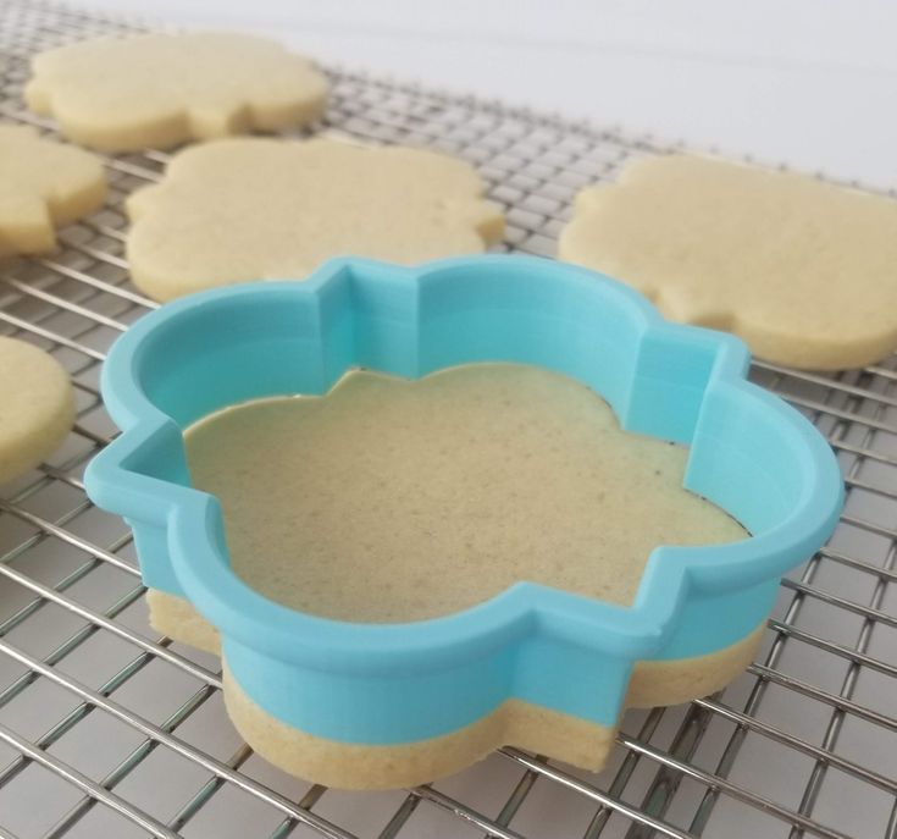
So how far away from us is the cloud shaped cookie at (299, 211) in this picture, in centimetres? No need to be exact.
approximately 30 cm
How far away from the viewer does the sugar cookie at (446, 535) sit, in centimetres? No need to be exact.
approximately 22 cm
